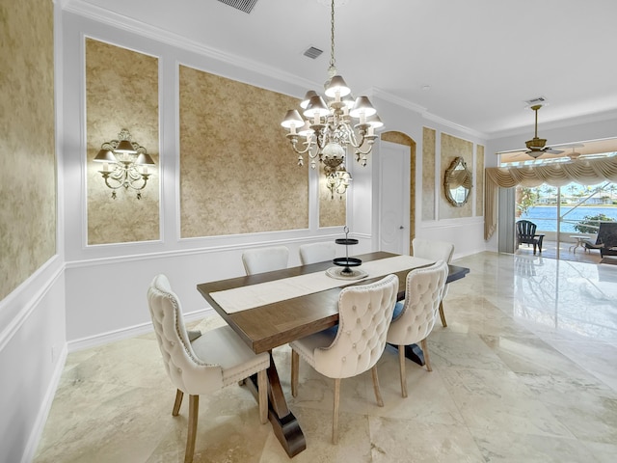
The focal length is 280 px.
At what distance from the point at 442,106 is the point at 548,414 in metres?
4.84

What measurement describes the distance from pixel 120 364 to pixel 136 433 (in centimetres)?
90

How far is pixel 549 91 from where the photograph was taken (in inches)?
172

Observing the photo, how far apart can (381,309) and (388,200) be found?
3.49 metres

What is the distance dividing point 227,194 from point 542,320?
3955 mm

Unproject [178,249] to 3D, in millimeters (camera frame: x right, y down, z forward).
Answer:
(-1424, 196, 3037)

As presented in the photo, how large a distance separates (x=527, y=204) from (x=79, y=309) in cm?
954

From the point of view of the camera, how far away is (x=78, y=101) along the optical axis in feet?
7.98

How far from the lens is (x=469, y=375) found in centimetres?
219

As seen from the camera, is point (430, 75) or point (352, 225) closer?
point (430, 75)

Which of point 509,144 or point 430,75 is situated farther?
point 509,144

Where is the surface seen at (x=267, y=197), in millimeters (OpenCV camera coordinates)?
(-539, -450, 3639)

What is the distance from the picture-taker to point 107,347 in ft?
8.54

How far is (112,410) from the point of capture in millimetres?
1844

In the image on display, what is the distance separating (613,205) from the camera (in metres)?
6.12

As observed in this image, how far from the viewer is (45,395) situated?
5.96 ft

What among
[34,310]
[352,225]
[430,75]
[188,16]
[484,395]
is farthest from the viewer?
[352,225]

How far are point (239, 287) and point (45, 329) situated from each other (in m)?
1.30

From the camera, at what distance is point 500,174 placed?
696cm

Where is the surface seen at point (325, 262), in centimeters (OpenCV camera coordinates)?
(17, 32, 283)

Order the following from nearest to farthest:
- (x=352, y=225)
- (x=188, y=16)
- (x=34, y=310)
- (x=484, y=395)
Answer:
1. (x=34, y=310)
2. (x=484, y=395)
3. (x=188, y=16)
4. (x=352, y=225)

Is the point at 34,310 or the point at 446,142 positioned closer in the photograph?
the point at 34,310

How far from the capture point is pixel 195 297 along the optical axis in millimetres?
3203
